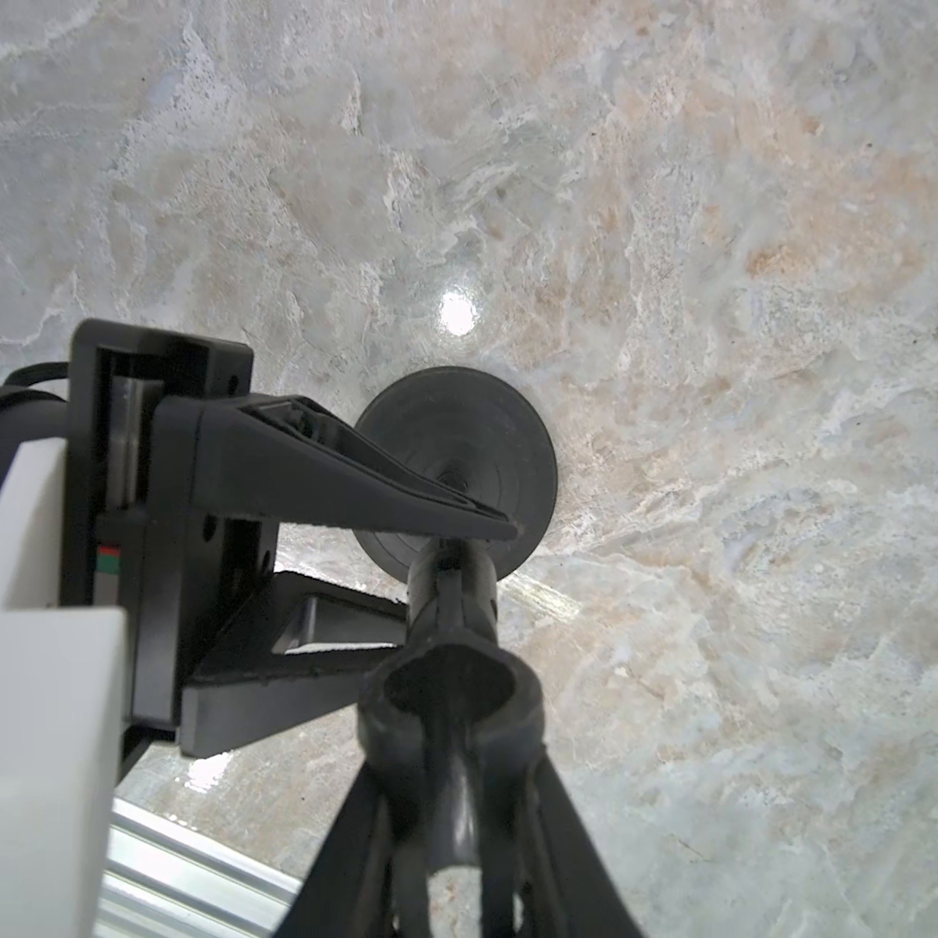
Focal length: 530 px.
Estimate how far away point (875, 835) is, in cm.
33.2
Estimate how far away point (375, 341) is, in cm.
27.4
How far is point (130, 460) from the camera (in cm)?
11.5
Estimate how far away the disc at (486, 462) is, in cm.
27.4
